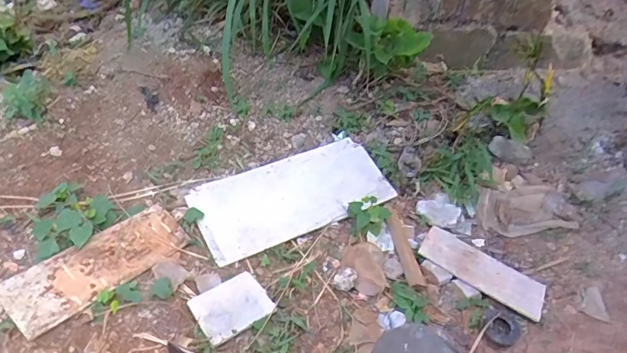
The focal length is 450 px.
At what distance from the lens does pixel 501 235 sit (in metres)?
1.273

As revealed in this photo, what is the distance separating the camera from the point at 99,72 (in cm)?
133.3

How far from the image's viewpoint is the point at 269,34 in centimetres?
147.8

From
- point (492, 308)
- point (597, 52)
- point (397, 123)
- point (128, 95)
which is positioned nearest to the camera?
point (492, 308)

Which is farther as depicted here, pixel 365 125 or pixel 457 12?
pixel 457 12

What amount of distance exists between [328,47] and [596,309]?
1.032 m

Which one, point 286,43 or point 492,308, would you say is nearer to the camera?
point 492,308

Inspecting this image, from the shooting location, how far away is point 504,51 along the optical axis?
5.948ft

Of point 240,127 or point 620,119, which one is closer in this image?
point 240,127

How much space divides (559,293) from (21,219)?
1.283 metres

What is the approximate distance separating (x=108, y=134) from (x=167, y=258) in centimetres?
41.1

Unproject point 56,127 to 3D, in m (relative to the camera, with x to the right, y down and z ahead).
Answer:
(-0.674, -0.128, 1.178)

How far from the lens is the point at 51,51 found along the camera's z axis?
4.828 feet

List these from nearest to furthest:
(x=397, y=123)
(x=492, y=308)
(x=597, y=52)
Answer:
(x=492, y=308)
(x=397, y=123)
(x=597, y=52)

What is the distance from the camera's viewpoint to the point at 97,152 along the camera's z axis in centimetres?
116.5

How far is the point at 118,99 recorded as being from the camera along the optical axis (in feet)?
4.245

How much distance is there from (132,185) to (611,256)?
129.5 centimetres

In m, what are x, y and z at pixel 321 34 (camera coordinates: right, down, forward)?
(0.024, -0.448, 1.420)

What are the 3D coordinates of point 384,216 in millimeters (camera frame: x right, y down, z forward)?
(187, 107, 1195)

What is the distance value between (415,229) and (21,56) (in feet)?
4.363

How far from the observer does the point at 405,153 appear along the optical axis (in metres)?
1.408

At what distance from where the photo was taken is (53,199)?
1.016 meters

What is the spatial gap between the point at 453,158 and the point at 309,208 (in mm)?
479
